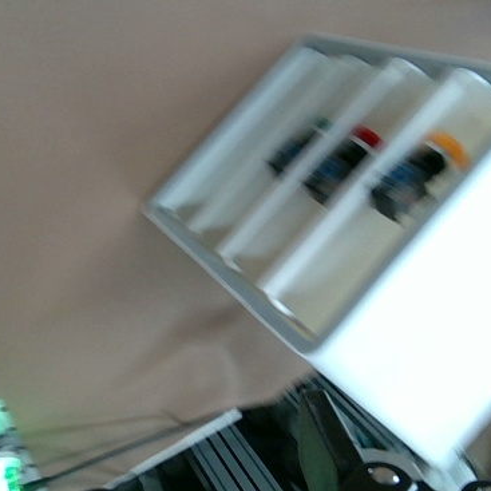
Fingers up or down in cam image for the button at x=442, y=154: up
the button at x=442, y=154 forward offset from the gripper tips along the gripper's pointing direction: 263 millimeters
lateral move to align with the button at x=442, y=154: 221 millimeters right
